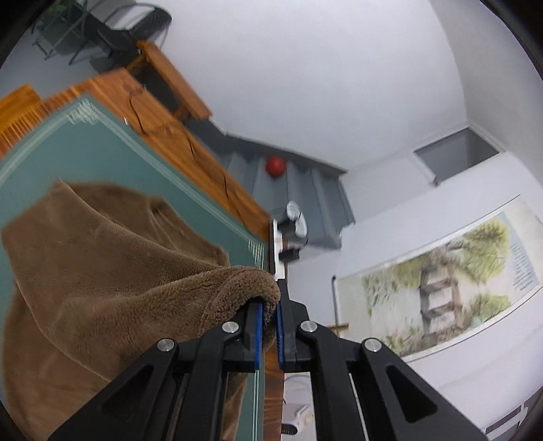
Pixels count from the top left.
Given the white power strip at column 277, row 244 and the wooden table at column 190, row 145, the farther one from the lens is the white power strip.
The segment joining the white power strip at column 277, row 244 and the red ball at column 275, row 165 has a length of 140.1 cm.
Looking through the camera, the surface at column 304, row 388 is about 108.6 cm away.
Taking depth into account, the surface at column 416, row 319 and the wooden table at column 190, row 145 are 148.7 cm apart.
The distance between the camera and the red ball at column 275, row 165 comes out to 202.5 cm.
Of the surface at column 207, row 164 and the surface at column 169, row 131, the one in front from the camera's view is the surface at column 169, row 131.
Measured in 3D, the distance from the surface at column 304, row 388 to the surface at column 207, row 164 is 146.8 cm.
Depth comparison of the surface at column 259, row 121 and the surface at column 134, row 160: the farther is the surface at column 259, row 121.
